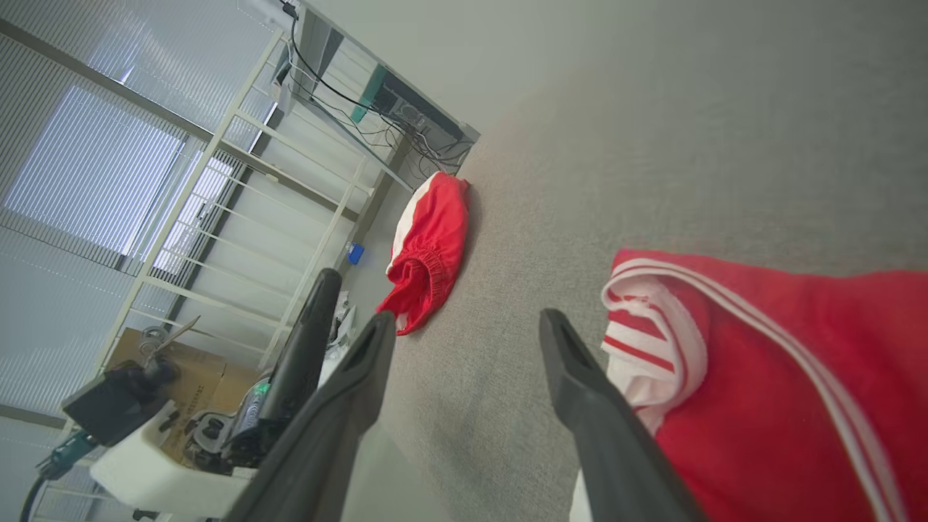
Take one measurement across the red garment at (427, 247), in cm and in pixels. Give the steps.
Actual size ≈ 20.4 cm
Edge pixels: (407, 333), (446, 173)
Size in pixels = √((446 − 407)² + (333 − 173)²) = 165 px
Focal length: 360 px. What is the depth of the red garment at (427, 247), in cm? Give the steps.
Distance from the camera = focal length × actual size / size in pixels = 360 × 20.4 / 165 = 44.5 cm
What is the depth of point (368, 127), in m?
1.953
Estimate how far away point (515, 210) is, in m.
0.346
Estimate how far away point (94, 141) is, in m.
1.661
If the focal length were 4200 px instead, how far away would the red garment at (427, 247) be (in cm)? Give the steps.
Distance from the camera = focal length × actual size / size in pixels = 4200 × 20.4 / 165 = 519.3 cm
